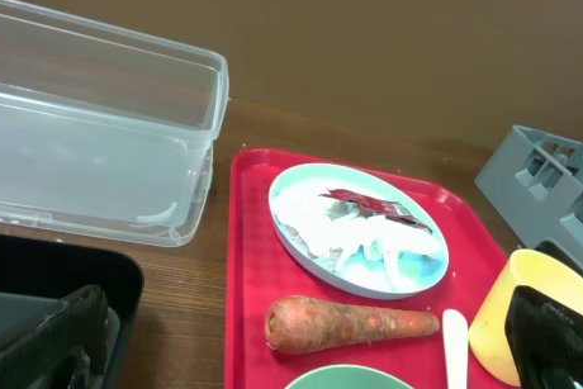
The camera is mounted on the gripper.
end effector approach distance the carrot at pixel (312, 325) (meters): 0.120
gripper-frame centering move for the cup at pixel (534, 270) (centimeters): 18.0 to the right and 15.1 down
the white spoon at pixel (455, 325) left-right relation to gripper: right
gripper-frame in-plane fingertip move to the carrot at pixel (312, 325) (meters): 0.001 to the right and 0.137 down
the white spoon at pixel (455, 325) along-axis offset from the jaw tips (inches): 6.8
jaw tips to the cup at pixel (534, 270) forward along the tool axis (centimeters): 18.7
